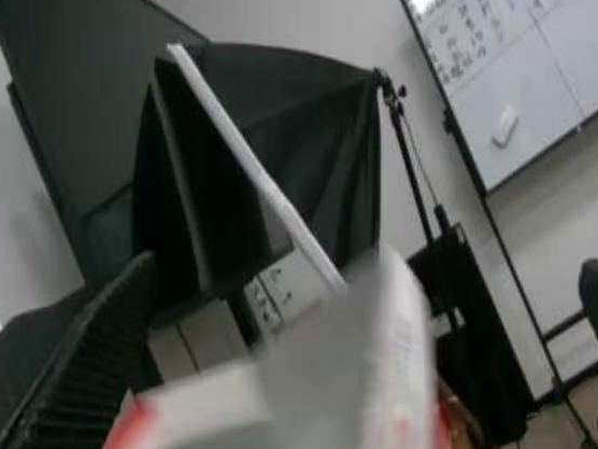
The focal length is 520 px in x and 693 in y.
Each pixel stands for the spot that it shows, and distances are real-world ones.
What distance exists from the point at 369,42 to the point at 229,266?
174.7cm

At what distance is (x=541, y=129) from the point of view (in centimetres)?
222.4

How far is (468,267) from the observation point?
2537 mm

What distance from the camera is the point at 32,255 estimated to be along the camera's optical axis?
0.909m

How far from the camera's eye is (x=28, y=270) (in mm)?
886

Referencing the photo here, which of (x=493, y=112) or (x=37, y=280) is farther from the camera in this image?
(x=493, y=112)

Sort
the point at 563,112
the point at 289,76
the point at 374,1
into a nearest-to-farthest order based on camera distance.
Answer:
the point at 289,76
the point at 563,112
the point at 374,1

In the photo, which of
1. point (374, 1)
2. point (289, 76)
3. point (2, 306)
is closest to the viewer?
point (2, 306)

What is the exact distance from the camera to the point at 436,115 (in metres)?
2.585

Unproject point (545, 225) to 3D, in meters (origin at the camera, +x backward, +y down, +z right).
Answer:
(-2.564, 0.007, 1.235)

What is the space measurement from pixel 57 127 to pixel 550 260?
7.848ft

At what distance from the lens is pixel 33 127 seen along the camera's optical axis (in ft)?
2.620

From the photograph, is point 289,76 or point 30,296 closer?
point 30,296

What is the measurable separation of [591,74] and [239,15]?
1698 mm

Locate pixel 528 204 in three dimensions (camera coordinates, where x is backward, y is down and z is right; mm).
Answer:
(-2576, -74, 1151)

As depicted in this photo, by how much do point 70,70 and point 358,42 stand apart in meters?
1.895

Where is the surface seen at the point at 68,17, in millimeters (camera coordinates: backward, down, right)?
(-1028, -295, -440)

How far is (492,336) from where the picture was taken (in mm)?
2533

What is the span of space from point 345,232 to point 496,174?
1.329m

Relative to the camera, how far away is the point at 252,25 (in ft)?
9.104

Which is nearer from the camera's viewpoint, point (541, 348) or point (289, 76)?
point (289, 76)

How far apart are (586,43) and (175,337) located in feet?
6.477

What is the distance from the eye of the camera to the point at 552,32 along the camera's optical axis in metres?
2.188
